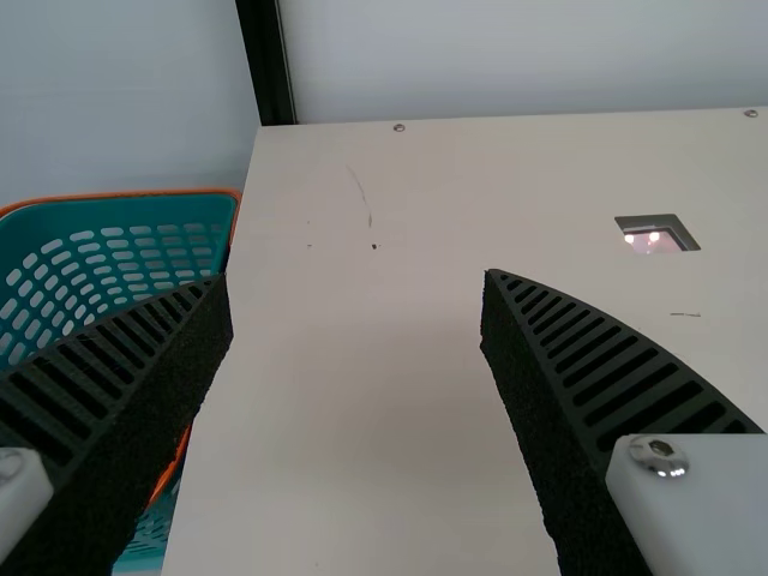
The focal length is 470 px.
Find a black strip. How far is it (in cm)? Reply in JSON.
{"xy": [279, 101], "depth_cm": 54.9}
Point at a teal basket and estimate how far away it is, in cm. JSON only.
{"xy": [81, 261], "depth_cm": 57.5}
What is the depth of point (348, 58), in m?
0.557
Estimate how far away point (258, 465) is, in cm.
29.4
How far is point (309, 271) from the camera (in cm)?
40.2
